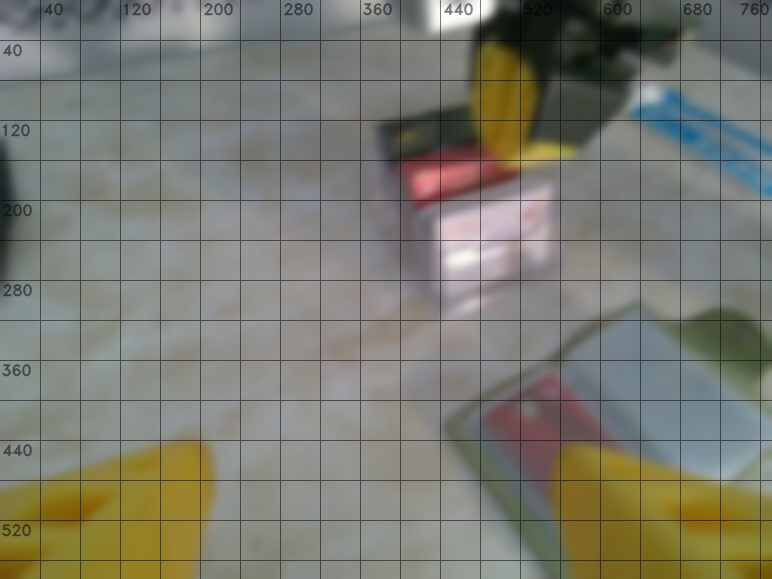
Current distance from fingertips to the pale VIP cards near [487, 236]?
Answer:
approx. 9.3 inches
